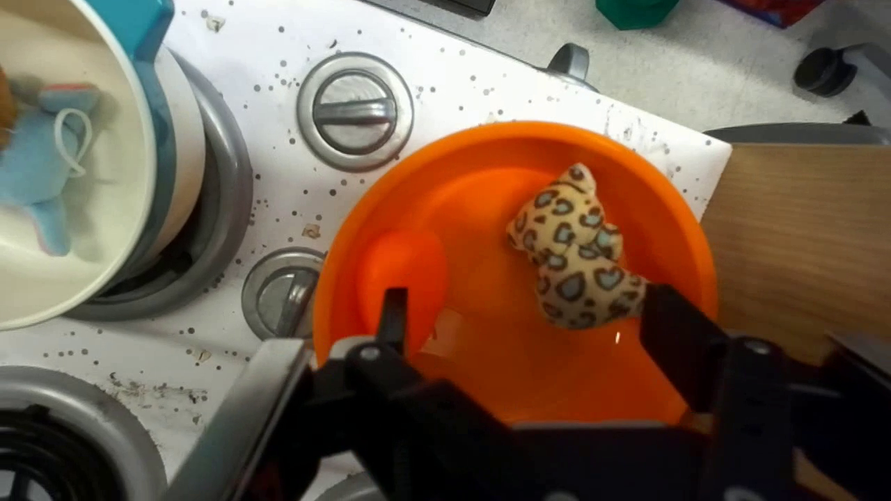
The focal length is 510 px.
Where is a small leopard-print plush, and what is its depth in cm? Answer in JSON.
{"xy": [575, 257], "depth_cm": 20.5}
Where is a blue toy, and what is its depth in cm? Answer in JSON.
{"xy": [42, 154], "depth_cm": 19.6}
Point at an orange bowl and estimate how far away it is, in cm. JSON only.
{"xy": [511, 135], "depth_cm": 19.4}
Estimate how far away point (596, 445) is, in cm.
8.6
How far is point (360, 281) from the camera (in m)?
0.213
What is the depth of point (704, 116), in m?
0.843
